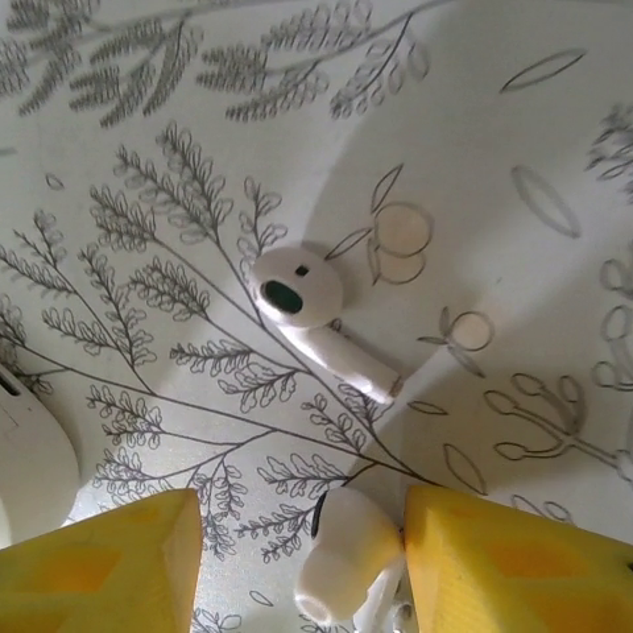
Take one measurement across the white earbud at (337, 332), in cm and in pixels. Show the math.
Physical size ~ 3.2 cm
Opposite edges: (263, 254), (396, 394)
Size in the image = sqrt((396 - 263)**2 + (394 - 254)**2) = 193 px
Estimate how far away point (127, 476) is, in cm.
11.6
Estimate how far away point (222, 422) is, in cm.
10.5
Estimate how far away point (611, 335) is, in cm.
8.0
